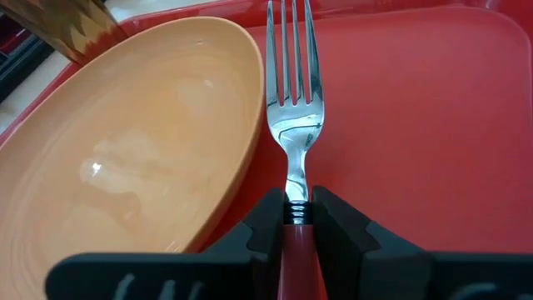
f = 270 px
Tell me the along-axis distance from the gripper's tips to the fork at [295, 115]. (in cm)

2.4 centimetres in the pointing direction.

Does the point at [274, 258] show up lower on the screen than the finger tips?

Yes.

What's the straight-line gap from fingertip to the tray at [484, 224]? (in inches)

The gap is 2.9 inches.

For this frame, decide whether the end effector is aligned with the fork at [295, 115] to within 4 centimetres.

yes

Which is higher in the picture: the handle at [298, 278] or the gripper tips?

The gripper tips are higher in the picture.

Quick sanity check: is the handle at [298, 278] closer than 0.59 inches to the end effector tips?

no

